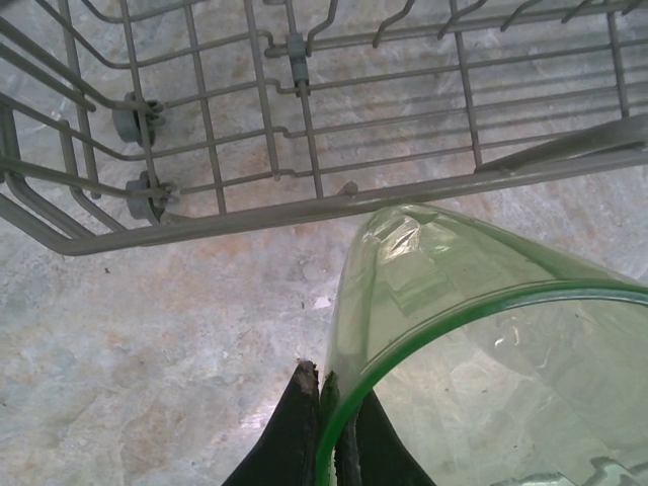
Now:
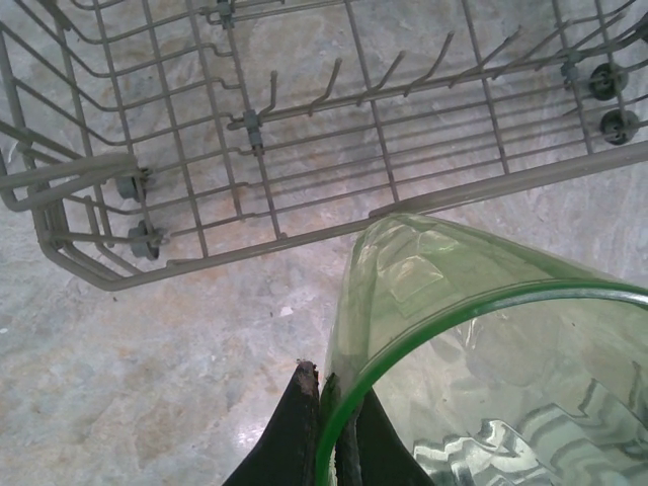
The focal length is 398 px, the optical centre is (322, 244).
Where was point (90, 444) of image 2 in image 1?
[65, 450]
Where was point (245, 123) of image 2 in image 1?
[288, 49]
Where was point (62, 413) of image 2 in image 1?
[33, 408]
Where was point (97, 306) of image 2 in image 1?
[85, 277]
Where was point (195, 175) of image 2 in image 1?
[219, 120]
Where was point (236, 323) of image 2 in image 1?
[257, 313]
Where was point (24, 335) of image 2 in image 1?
out of view
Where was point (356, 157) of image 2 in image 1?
[426, 111]
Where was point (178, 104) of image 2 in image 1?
[203, 27]
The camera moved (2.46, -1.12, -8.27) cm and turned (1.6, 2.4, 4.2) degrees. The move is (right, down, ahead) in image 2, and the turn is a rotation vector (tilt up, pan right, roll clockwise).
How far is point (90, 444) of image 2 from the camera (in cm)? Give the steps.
Match in image 1: (65, 450)
Lens distortion: small
Without the rotation = (65, 450) rotated by (-1.6, -2.4, -4.2) degrees = (53, 490)
Shift in y = 490 − 444 = 46 px
Pixels from centre = 490 − 244 = 246 px
Depth = (focal length × move down − pixels from centre × move ahead) / shift = (398 × (-1.12) − 246 × (-8.27)) / 46 = (-445.76 − (-2034.42)) / 46 = 1588.66 / 46 = 34.5 cm
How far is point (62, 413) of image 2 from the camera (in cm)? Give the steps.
Match in image 1: (33, 408)
Lens distortion: small
Without the rotation = (33, 408) rotated by (-1.6, -2.4, -4.2) degrees = (17, 449)
Shift in x = 17 − 62 = -45 px
Pixels from centre = 17 − 322 = -305 px
Depth = (focal length × move right − pixels from centre × move ahead) / shift = (398 × 2.46 − (-305) × (-8.27)) / (-45) = (979.08 − 2522.35) / (-45) = -1543.27 / (-45) = 34.3 cm
